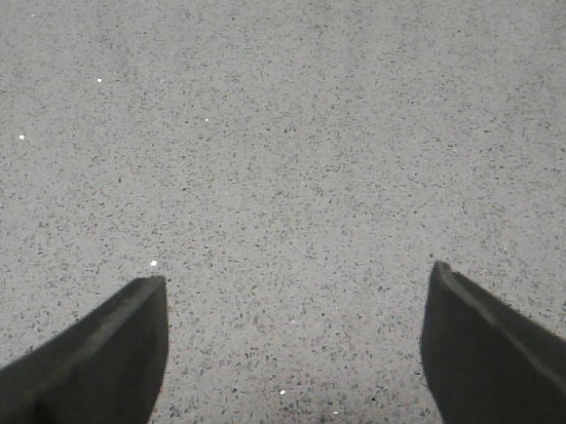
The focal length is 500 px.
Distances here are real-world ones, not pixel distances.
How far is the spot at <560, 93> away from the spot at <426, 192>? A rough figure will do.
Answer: 0.15 m
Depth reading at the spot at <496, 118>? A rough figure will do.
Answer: 0.38 m
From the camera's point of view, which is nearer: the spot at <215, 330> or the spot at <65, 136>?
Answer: the spot at <215, 330>
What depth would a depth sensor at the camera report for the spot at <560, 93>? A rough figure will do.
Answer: 0.39 m
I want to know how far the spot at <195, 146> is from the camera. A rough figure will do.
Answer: 0.38 m
